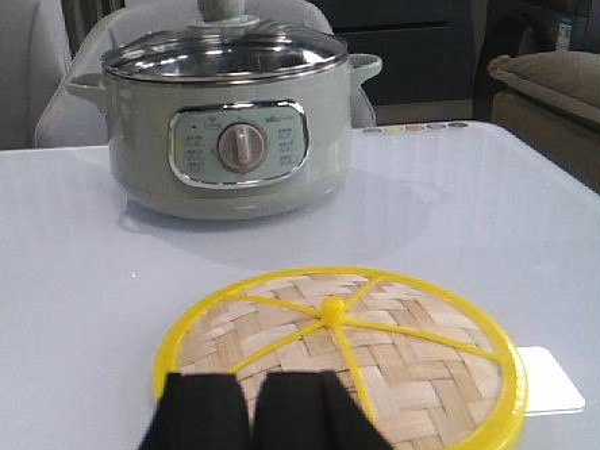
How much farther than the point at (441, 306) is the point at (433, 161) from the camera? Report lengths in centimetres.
33.7 cm
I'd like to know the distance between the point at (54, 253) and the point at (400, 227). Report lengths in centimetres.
31.0 cm
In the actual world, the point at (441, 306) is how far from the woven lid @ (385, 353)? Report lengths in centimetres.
8.0 cm
